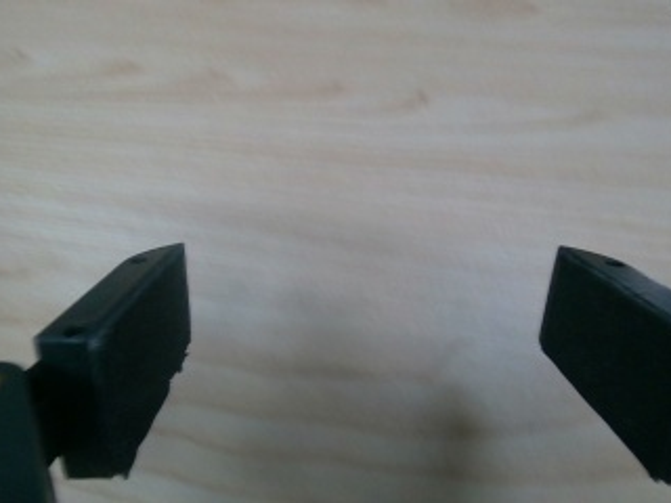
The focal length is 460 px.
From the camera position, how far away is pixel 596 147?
166 mm

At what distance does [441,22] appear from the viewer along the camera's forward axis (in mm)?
198

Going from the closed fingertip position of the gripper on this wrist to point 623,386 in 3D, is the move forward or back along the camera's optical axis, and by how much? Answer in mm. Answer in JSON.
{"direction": "back", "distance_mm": 35}

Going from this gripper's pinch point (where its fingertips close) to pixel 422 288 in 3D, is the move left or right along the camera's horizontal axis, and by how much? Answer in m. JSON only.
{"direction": "right", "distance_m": 0.021}

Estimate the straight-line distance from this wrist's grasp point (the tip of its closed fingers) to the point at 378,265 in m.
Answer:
0.031

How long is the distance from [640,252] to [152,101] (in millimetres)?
179

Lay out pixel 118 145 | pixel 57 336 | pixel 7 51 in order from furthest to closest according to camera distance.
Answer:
1. pixel 7 51
2. pixel 118 145
3. pixel 57 336

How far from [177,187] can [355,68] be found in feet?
0.282

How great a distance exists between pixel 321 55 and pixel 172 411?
5.72 inches

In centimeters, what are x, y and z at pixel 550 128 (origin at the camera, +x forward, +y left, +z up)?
(16.9, -7.9, 4.5)

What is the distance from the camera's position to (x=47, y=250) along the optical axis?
14.3cm

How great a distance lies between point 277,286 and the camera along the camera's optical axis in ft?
0.455

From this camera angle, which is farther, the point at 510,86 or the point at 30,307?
the point at 510,86

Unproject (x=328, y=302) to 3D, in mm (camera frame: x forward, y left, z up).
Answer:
(137, 2, -15)

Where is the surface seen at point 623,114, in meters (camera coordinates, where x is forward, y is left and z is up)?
(0.173, -0.108, 0.051)

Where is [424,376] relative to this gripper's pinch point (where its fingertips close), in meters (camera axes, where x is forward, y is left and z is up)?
(0.015, -0.020, -0.028)

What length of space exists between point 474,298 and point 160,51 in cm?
15.9

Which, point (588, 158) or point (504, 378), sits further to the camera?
point (588, 158)

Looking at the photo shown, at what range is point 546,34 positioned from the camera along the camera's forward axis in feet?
0.637

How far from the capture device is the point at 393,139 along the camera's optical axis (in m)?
0.166

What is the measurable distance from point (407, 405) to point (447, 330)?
2.5 cm

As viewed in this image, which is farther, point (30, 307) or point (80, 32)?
point (80, 32)

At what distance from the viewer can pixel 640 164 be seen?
16.2 cm

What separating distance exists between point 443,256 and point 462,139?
49 millimetres

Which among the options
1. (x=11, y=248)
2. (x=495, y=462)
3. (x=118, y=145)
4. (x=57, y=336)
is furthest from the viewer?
(x=118, y=145)

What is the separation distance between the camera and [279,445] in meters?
0.118

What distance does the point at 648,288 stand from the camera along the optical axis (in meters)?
0.077
